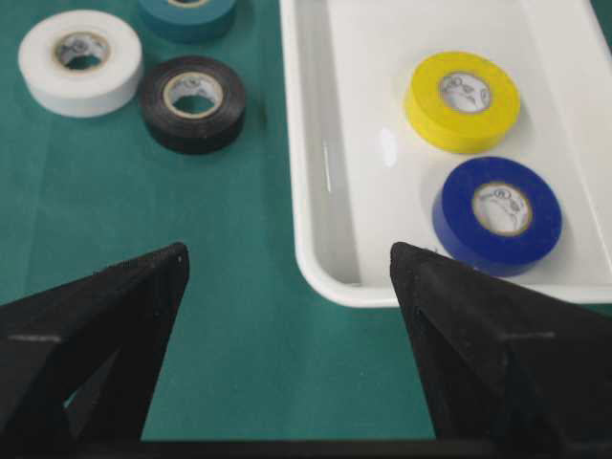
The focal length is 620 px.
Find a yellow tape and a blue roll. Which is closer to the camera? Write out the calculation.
Yellow tape: pixel (462, 104), depth ~ 42.6 cm
Blue roll: pixel (498, 220), depth ~ 37.6 cm
Depths: 37.6 < 42.6
Closer: blue roll
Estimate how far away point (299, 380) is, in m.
0.327
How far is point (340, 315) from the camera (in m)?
0.347
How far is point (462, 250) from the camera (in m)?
0.360
